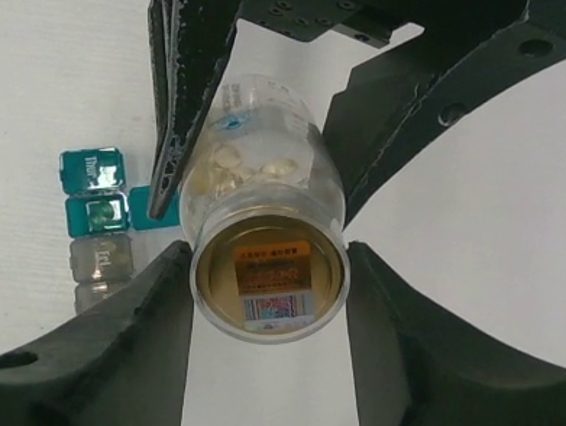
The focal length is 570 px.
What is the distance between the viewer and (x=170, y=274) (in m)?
0.117

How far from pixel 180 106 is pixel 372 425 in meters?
0.100

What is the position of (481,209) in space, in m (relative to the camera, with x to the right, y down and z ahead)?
(0.165, -0.003, 0.470)

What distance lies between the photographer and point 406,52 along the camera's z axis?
0.178m

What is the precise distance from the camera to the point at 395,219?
44.8 cm

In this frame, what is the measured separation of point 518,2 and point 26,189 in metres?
0.336

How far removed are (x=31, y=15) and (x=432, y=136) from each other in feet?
1.054

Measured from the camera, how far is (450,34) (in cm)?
15.7

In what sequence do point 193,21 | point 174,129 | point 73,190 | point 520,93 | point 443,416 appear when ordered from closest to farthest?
point 443,416
point 193,21
point 174,129
point 73,190
point 520,93

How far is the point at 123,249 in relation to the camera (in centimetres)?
37.1

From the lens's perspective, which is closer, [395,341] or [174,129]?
[395,341]

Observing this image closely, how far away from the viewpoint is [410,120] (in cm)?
16.8

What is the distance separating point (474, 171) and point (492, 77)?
1.095ft

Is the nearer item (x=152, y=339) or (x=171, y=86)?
(x=152, y=339)

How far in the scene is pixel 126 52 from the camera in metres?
0.396

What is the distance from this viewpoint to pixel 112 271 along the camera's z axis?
0.368 m

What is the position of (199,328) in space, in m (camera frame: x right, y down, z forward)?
(-0.060, 0.081, 0.403)

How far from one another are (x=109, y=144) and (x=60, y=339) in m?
0.324

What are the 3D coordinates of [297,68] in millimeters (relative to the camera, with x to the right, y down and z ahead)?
(11, -111, 431)

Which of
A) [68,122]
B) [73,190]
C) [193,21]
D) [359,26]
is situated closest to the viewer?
[193,21]

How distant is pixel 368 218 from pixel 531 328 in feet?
0.570

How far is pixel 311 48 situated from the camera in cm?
43.5

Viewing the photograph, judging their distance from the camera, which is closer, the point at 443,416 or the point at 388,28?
the point at 443,416
